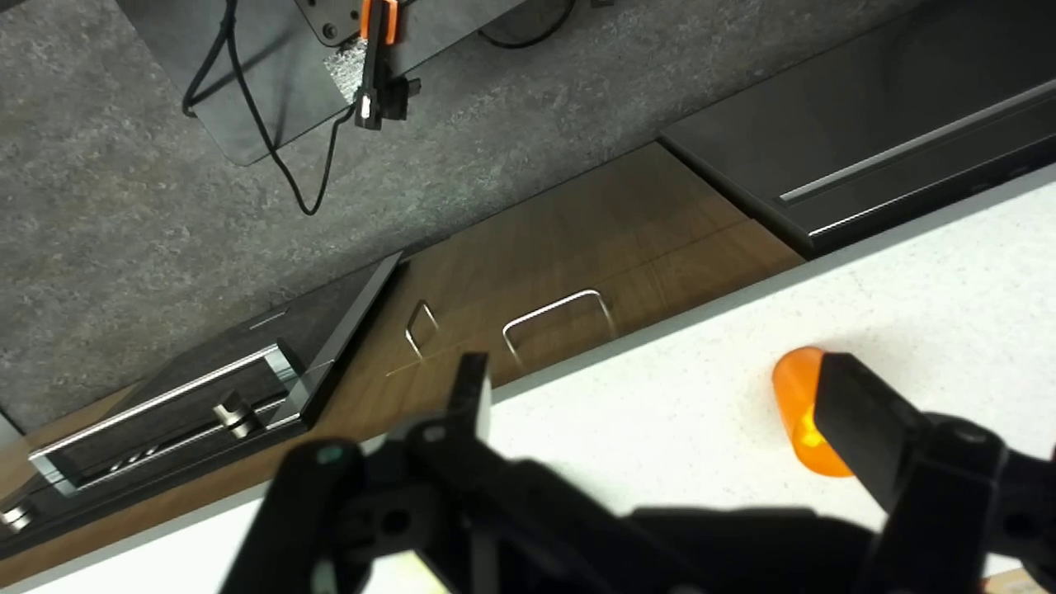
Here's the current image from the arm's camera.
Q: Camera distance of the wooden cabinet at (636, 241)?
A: about 729 mm
